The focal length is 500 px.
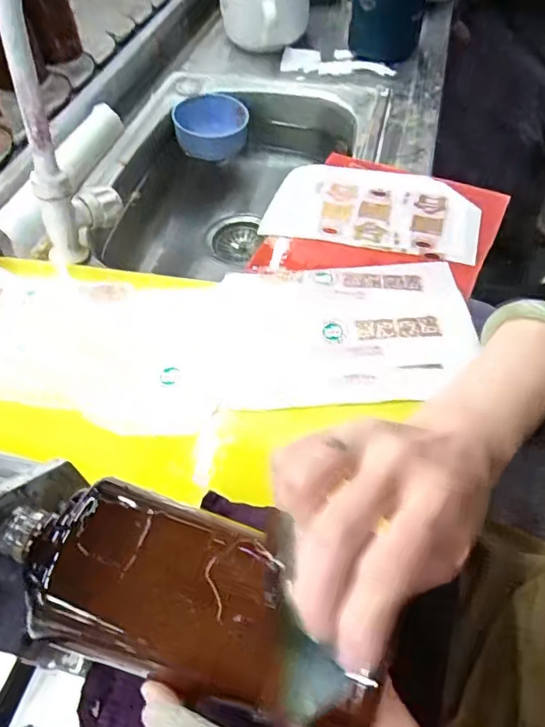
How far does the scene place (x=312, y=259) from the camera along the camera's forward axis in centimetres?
51.0

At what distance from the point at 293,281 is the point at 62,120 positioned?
50.6 centimetres

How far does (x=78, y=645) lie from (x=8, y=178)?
1.753ft

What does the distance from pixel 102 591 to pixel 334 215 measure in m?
0.44

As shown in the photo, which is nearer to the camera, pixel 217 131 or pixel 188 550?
pixel 188 550

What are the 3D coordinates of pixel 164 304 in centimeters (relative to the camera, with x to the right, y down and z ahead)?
(-10.4, -5.7, 48.3)

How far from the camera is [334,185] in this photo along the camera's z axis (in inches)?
23.38

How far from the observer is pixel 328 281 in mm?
492

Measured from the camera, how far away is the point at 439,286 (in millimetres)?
483

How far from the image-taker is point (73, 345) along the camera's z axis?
46.7cm

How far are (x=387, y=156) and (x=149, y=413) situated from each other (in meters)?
0.46

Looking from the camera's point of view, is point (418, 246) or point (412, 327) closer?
point (412, 327)

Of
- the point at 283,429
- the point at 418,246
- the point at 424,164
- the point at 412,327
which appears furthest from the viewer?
the point at 424,164

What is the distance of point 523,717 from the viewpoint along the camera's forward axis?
0.34m

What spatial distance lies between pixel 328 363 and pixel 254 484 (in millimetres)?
123

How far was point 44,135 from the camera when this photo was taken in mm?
449

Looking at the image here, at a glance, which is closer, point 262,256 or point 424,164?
point 262,256

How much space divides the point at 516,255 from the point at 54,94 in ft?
4.89

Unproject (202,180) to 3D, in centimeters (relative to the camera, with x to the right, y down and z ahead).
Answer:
(-10.8, -28.2, 77.3)

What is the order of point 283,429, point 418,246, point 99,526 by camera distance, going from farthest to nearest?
point 418,246 > point 283,429 > point 99,526

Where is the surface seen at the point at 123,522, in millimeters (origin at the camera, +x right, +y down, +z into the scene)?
(-70, 74, 235)

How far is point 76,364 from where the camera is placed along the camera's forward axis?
45.3 centimetres

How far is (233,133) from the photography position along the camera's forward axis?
73.0cm
